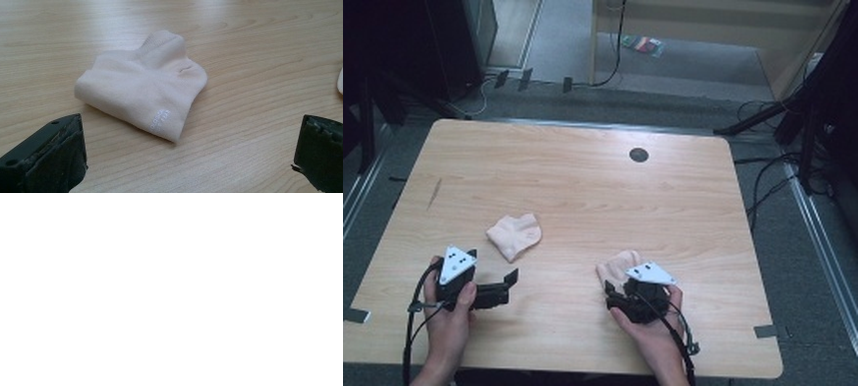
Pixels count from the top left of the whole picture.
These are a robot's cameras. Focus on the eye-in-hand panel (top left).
The folded sock at (144,93) appears at a camera distance of 6.2 inches.
A grasp on the folded sock at (144,93) requires a jaw opening of about 3.3 inches.
